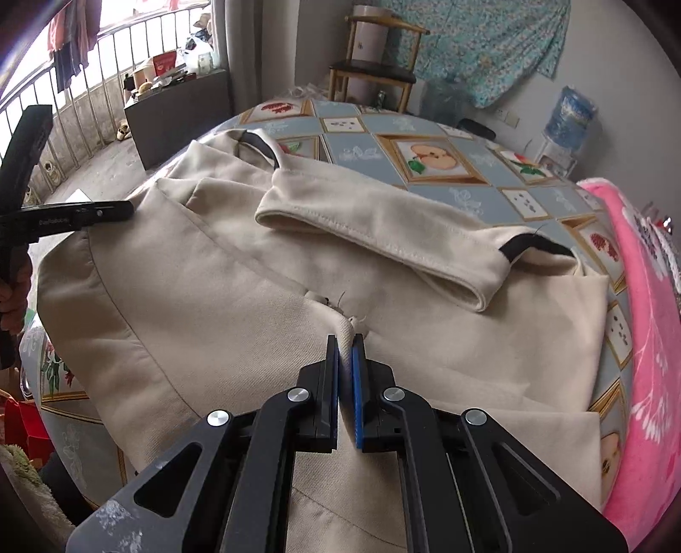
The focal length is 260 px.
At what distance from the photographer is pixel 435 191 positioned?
27.3 centimetres

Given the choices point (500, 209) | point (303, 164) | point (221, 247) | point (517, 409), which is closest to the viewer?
point (517, 409)

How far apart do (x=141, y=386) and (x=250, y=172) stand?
219 mm

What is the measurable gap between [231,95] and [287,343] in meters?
1.505

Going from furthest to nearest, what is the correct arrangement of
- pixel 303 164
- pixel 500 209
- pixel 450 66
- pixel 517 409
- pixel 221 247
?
pixel 450 66 > pixel 500 209 > pixel 303 164 > pixel 221 247 > pixel 517 409

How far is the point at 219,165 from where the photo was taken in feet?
0.790

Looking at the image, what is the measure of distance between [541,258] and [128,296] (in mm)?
326

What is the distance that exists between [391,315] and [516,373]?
0.308 feet

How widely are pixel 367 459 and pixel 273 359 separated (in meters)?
0.068

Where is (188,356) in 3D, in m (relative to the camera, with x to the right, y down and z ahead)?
(-0.085, 0.042, 0.117)

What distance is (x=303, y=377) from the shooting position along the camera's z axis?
3.58 inches

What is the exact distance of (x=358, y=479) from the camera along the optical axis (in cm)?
9.2

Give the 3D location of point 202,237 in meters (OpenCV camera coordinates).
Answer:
(-0.107, -0.030, 0.169)

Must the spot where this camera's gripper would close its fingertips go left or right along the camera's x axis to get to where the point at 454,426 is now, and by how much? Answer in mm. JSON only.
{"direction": "right", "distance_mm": 32}

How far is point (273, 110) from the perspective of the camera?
1.256 feet

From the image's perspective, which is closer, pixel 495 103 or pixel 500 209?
pixel 500 209

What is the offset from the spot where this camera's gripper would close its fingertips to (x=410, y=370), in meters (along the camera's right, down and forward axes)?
(0.033, 0.012, 0.001)

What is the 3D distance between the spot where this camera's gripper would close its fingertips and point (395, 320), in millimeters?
46

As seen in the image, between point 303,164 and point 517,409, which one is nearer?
point 517,409

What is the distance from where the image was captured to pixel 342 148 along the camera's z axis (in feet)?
1.008

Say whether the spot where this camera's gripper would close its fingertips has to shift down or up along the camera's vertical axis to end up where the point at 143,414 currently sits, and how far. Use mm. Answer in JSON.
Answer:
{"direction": "down", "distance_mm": 29}

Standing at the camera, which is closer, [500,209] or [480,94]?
[500,209]

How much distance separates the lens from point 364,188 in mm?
196

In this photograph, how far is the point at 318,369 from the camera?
9.5cm

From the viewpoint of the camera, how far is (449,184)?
0.285 m

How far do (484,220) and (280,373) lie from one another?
25.2cm

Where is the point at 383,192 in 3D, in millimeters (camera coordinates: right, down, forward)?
(28, -67, 194)
